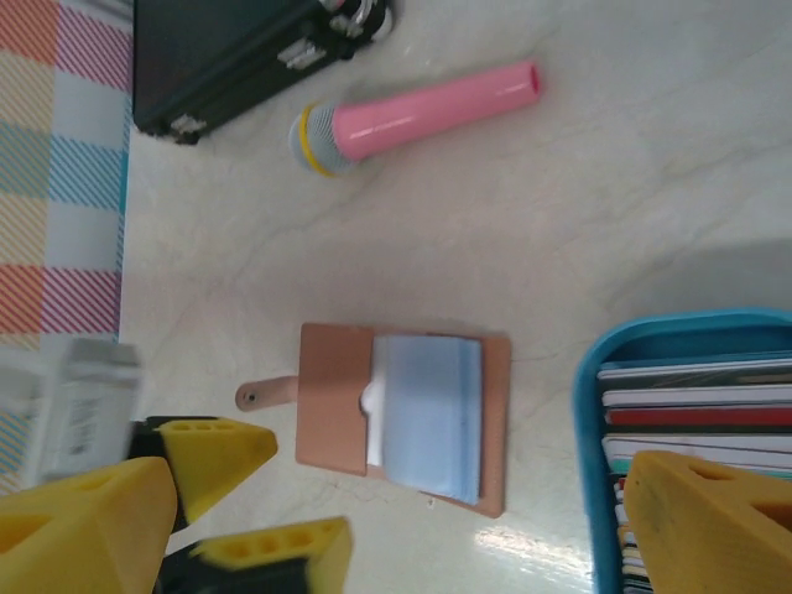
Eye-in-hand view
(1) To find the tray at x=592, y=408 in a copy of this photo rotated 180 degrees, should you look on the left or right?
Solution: Left
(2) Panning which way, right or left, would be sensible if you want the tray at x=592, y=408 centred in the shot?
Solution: Right
